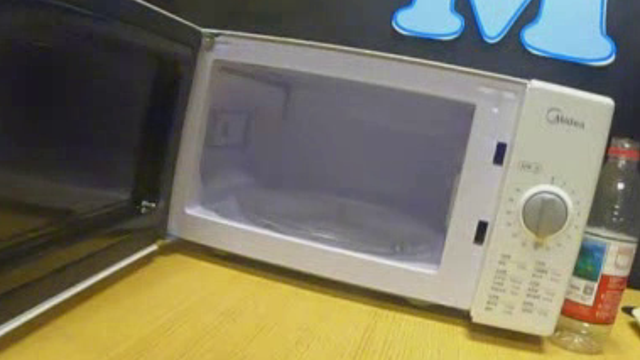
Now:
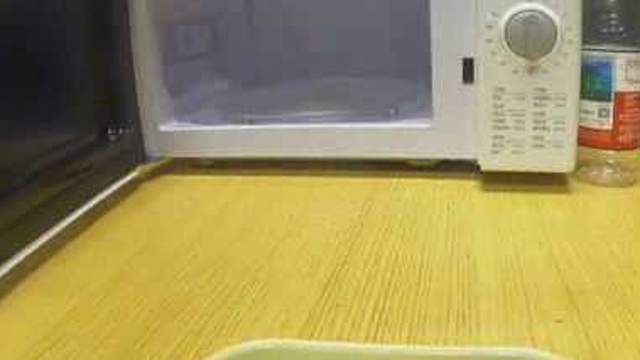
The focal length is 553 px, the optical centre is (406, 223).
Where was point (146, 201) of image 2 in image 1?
[161, 276]
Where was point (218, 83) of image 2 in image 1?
[242, 177]
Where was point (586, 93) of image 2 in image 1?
[578, 271]
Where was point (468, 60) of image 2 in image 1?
[483, 223]
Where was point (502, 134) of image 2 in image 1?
[498, 295]
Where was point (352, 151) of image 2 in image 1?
[358, 275]
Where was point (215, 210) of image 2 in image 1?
[228, 304]
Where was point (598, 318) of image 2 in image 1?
out of view
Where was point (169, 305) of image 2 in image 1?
out of view
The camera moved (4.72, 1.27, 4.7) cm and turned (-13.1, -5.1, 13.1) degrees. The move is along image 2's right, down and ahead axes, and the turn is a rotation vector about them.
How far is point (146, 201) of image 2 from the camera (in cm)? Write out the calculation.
Same point in image 1: (161, 276)
Lens distortion: too large to triangulate
Depth by eye ~ 41.1 cm
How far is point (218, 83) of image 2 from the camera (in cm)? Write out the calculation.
Same point in image 1: (242, 177)
Lens distortion: too large to triangulate
Depth by eye ~ 52.0 cm
